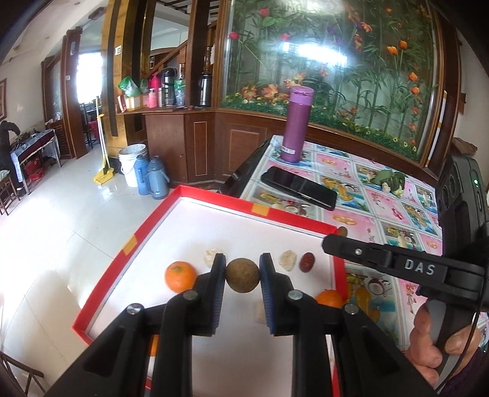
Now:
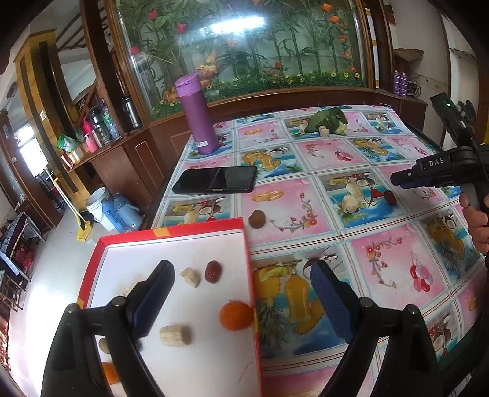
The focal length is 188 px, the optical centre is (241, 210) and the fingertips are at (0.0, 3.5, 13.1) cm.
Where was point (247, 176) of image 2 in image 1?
[331, 197]
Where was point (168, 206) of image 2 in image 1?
[255, 190]
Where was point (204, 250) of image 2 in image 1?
[292, 242]
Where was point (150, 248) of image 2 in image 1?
[236, 219]
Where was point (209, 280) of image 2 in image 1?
[304, 269]
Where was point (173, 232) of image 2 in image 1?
[271, 214]
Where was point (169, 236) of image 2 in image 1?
[265, 216]
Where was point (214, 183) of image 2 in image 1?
[302, 189]
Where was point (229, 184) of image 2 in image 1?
[316, 196]
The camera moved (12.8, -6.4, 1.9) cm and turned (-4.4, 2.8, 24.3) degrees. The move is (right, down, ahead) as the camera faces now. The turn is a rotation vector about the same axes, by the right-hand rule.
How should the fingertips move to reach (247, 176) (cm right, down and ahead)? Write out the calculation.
Same point in image 1: (331, 197)
Lens distortion: too large to triangulate
Depth ≈ 35.8 cm
Right of the camera = (x - centre x) × depth / focal length = (247 - 241) × 35.8 / 188 = 1.1 cm
Down from the camera = (y - centre y) × depth / focal length = (176 - 210) × 35.8 / 188 = -6.5 cm
From the fingertips = (right, down, depth) - fingertips = (1.1, -6.5, 35.8) - (0.0, 3.5, 13.1) = (1.1, -10.0, 22.7) cm
If I closed now, would that point be between the fingertips? no
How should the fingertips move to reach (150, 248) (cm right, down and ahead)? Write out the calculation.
Same point in image 1: (236, 219)
Lens distortion: too large to triangulate
Depth ≈ 27.0 cm
Right of the camera ≈ -14.5 cm
Down from the camera ≈ 6.0 cm
From the fingertips = (right, down, depth) - fingertips = (-14.5, 6.0, 27.0) - (0.0, 3.5, 13.1) = (-14.5, 2.5, 13.9) cm
If I closed now, would that point be between the fingertips? no
